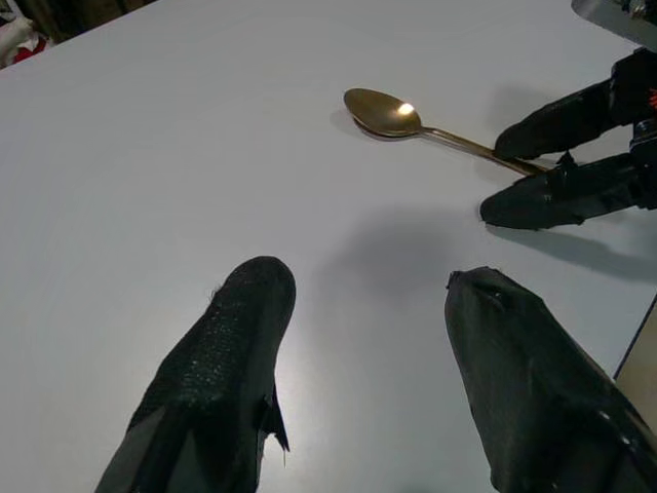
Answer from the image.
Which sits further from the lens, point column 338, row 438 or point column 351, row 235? Point column 351, row 235.
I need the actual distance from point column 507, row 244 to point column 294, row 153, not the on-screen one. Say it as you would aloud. Six inches.
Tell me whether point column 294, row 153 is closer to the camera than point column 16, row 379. No.
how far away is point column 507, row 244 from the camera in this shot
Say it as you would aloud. Ten inches.
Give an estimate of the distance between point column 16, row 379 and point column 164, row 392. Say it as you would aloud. Nine inches.
